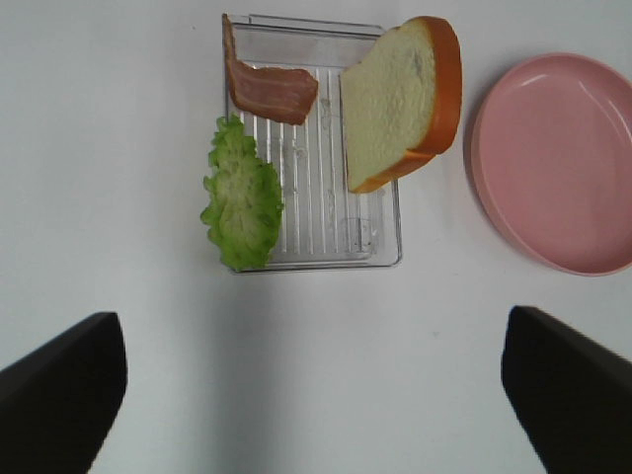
Operator: Please report the offset of the flat-lying bacon from the fingertips as a signed x, y, z triple in m along the camera axes x right, y down, z forward.
Robot: [-0.029, -0.134, 0.292]
